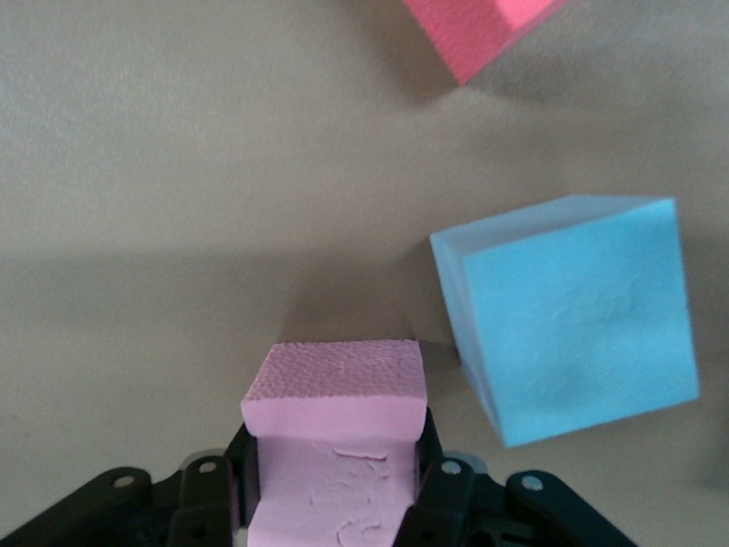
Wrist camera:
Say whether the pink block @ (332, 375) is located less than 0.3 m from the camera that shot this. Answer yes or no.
yes
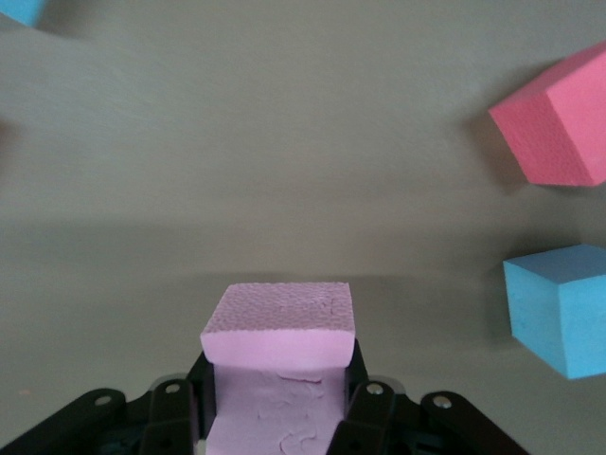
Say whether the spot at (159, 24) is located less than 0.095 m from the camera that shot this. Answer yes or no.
no
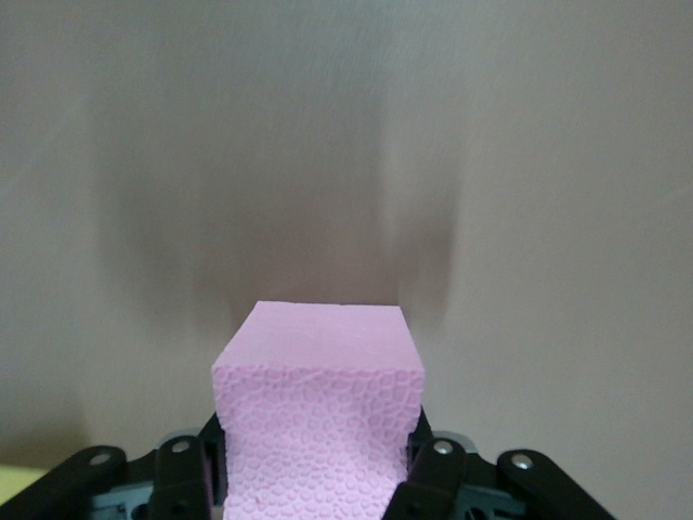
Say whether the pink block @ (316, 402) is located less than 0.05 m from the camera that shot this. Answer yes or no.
no
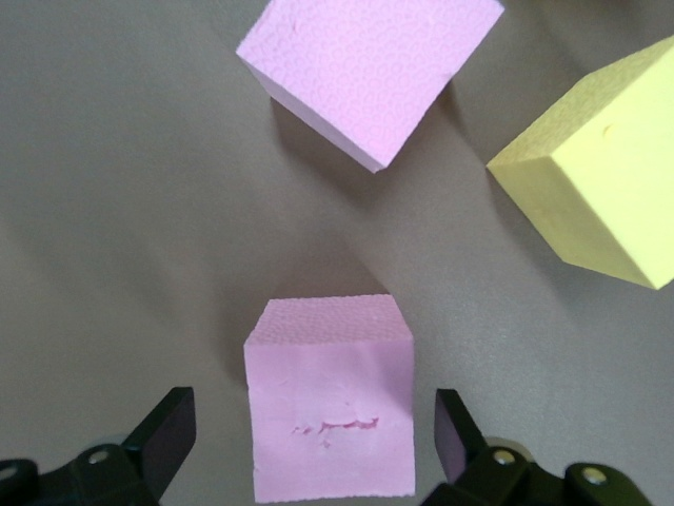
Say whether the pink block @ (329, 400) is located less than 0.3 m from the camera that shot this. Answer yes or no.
yes
